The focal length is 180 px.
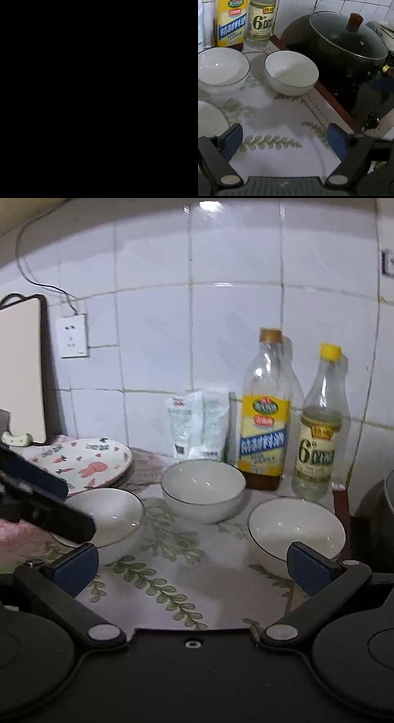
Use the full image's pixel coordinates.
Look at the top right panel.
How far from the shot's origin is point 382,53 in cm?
46.0

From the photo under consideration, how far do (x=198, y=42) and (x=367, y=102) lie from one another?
48.9 cm

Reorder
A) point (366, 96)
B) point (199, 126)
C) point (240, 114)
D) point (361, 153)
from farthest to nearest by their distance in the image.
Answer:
point (366, 96)
point (240, 114)
point (199, 126)
point (361, 153)

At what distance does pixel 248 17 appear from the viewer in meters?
0.435

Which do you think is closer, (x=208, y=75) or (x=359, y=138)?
(x=359, y=138)

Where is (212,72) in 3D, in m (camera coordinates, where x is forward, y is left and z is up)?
(0.370, 0.183, 0.055)

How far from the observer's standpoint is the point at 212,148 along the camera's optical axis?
0.275 ft

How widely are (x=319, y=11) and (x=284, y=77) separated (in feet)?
0.873

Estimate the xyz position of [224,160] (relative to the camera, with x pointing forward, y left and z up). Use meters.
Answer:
(0.074, 0.031, -0.028)

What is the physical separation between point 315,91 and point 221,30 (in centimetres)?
26.6

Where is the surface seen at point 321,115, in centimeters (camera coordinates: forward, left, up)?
(40.0, -5.5, -3.8)

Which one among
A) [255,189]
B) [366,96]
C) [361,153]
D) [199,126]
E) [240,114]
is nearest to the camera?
[255,189]

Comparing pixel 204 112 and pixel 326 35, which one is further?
pixel 326 35

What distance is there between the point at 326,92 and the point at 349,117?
86mm

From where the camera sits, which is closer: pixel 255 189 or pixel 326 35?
pixel 255 189

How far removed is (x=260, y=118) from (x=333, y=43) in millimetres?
237

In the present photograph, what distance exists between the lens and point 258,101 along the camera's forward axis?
38.0 centimetres

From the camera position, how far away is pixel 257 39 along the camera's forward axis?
0.470m

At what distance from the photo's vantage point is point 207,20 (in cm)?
39.5

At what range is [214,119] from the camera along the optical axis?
0.951ft

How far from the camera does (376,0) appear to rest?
30.53 inches

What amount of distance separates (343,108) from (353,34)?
0.199 metres

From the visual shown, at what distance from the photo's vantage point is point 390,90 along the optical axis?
0.219 m
